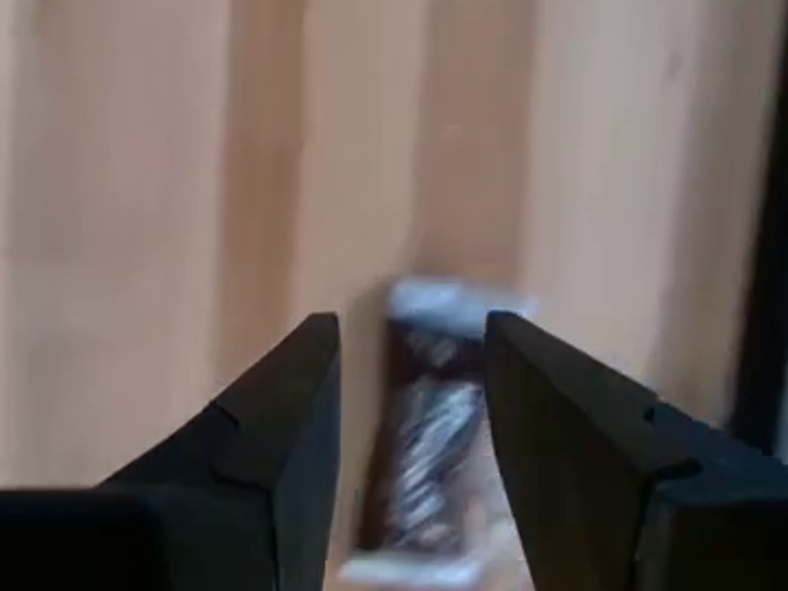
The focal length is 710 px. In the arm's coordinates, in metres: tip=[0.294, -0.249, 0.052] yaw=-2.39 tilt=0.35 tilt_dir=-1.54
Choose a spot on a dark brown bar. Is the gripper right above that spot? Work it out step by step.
Dark brown bar: at (433, 450)
Spot straight below the gripper: (342, 275)
Offset right in the picture ~ 0.021 m
Offset up in the picture ~ -0.042 m
Picture right, in the arm's axes = (cos(yaw), sin(yaw)) = (cos(-2.39), sin(-2.39)) = (-0.731, -0.683)
Picture up, in the arm's axes = (-sin(yaw), cos(yaw)) = (0.683, -0.731)
Move = offset right * picture right + offset up * picture up = 0.021 * (-0.731, -0.683) + (-0.042) * (0.683, -0.731) = (-0.044, 0.016) m
Target = tip + move = (0.294, -0.249) + (-0.044, 0.016) = (0.250, -0.233) m
Distance to move = sqrt((-0.044)**2 + 0.016**2) = 0.047 m
Lined up (within 0.02 m)? 0.047 >= 0.02, so no
